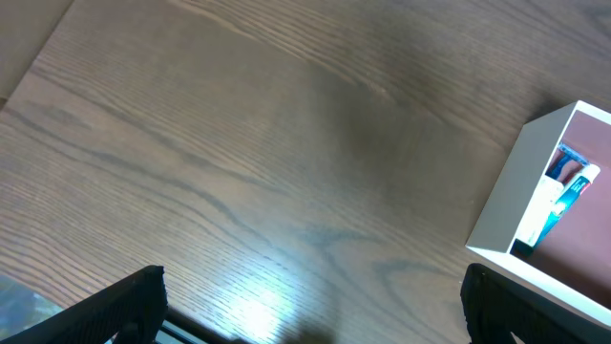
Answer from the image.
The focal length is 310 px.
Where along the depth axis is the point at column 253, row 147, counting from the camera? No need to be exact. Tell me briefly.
Roughly 429mm from the viewpoint.
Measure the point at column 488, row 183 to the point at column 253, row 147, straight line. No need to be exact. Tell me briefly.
roughly 321mm
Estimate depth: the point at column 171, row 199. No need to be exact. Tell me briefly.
Maybe 422mm.
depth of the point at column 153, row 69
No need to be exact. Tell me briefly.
About 451mm from the camera.
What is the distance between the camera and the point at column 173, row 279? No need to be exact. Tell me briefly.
It's about 406mm away.
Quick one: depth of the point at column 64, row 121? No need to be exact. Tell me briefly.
I'd estimate 442mm.
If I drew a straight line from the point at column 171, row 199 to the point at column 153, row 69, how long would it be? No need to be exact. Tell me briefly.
Around 194mm.
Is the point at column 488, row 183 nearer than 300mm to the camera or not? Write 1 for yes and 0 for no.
0
